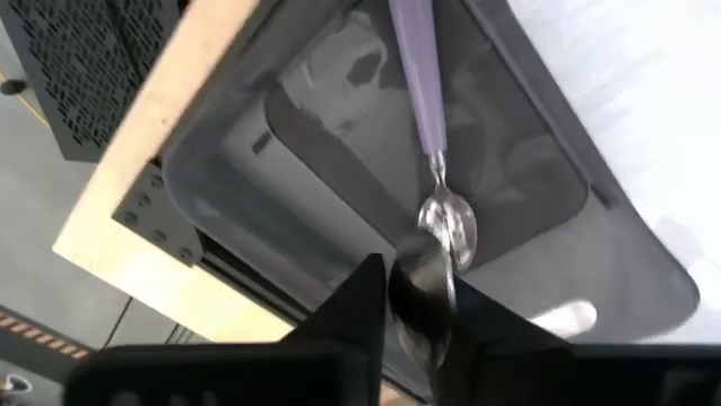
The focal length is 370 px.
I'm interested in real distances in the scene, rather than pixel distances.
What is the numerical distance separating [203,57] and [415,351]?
0.190 m

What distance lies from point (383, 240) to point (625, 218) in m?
0.160

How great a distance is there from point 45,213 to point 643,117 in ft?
6.253

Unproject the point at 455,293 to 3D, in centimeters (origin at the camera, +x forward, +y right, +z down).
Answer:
(7.7, 2.0, 1.9)

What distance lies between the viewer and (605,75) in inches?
7.59

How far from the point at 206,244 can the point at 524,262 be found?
232 millimetres

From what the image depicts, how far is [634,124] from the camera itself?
0.668ft

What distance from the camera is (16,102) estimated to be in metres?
1.223

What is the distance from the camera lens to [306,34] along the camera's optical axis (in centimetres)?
19.3

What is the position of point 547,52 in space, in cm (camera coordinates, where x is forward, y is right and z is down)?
(19.1, 9.9, -7.9)

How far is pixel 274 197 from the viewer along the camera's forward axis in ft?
0.836

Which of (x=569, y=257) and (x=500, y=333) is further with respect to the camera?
(x=569, y=257)

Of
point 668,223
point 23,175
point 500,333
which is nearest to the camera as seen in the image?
point 500,333

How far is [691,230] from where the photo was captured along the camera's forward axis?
233 millimetres

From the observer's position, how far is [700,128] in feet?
0.655

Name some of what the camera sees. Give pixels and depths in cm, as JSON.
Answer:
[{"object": "silver spoon", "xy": [449, 219], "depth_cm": 23.6}, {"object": "black spoon", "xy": [423, 288], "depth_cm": 8.6}]

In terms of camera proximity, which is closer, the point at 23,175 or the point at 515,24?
the point at 515,24

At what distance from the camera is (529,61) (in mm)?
195
